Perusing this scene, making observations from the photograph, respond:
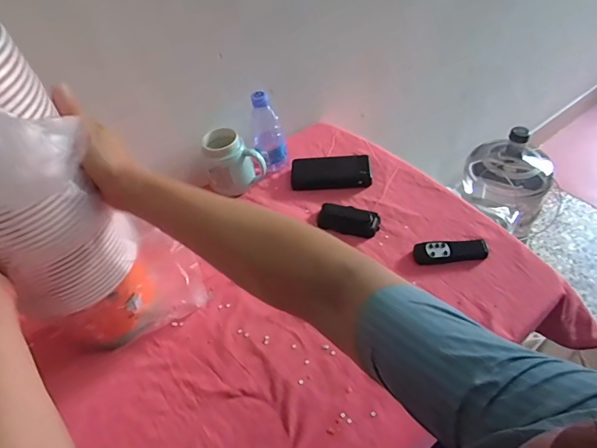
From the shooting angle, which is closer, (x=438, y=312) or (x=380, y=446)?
(x=438, y=312)

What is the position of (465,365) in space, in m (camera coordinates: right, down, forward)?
(0.117, 0.100, 0.294)

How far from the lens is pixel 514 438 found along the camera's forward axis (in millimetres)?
252

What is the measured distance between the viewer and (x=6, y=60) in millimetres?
379

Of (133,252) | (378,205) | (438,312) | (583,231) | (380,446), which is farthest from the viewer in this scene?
(583,231)

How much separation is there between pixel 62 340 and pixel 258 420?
0.316 m

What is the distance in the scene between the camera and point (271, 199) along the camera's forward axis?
801 millimetres

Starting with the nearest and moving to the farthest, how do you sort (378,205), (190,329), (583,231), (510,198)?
(190,329) < (378,205) < (510,198) < (583,231)

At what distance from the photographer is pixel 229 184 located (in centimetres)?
80.8

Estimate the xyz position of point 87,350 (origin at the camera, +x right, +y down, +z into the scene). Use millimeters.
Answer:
(-310, 186, 624)

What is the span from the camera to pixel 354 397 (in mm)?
553

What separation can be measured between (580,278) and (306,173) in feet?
4.394

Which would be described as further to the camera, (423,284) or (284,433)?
(423,284)

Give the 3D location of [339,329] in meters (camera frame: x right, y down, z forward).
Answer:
(0.038, 0.099, 0.393)

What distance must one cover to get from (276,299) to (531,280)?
0.447 m

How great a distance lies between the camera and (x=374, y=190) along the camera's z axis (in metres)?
0.806

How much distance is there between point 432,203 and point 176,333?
0.490 meters

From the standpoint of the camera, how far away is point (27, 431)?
34.7cm

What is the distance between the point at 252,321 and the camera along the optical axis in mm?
647

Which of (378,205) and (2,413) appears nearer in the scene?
(2,413)

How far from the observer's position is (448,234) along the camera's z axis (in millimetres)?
724

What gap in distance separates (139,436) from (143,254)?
0.250 m

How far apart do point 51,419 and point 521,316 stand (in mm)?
597
